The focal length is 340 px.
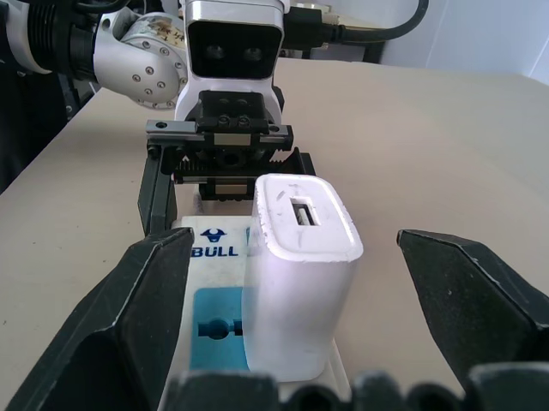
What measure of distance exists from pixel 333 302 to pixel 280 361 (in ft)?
0.079

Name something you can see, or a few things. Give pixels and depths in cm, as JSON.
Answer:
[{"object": "charger", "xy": [300, 274], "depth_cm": 8.4}]

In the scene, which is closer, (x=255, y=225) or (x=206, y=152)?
(x=255, y=225)

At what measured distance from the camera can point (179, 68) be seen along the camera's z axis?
25.8 cm

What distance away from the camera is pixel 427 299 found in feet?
0.284

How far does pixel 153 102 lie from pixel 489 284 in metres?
0.266

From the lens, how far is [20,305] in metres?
0.151

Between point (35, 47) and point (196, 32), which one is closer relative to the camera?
point (196, 32)

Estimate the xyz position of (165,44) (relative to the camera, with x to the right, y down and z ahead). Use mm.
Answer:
(-77, -119, 248)

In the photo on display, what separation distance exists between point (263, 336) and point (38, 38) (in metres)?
0.272

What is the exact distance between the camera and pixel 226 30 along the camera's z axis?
0.150m

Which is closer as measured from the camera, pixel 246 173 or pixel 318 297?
pixel 318 297

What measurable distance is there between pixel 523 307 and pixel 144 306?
7.0 cm

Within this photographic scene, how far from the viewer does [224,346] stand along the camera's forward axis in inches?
4.09

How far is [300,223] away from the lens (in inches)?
3.98

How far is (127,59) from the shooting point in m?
0.248

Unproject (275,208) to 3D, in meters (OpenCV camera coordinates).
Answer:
(0.002, 0.001, 0.103)

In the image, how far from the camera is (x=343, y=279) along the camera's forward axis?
8.5cm
